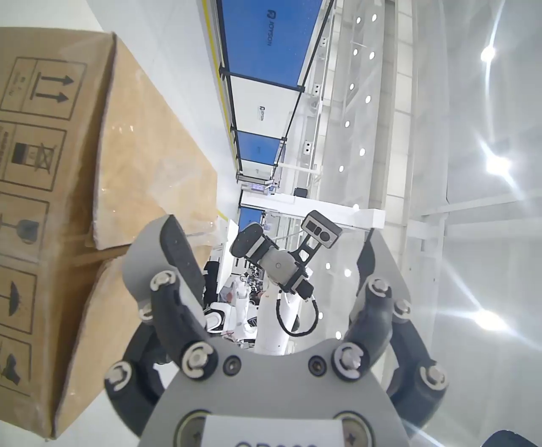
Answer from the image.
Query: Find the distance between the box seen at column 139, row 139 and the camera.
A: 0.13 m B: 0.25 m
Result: A
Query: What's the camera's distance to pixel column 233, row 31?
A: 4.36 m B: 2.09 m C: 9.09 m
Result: B
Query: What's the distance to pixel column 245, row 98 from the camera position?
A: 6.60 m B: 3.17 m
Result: B
